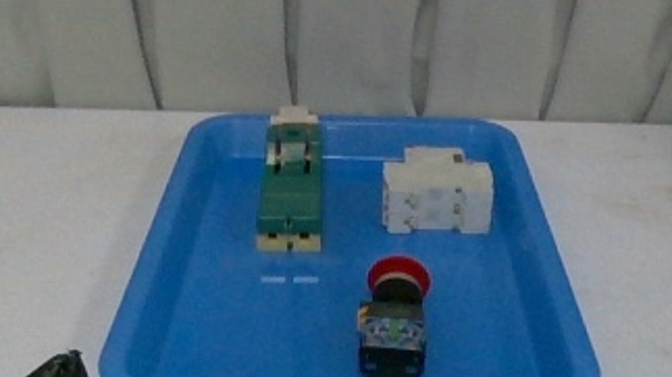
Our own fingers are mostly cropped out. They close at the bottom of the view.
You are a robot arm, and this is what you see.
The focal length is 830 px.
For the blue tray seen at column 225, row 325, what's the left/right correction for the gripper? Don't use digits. three inches left
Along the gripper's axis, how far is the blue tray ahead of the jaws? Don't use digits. thirteen inches
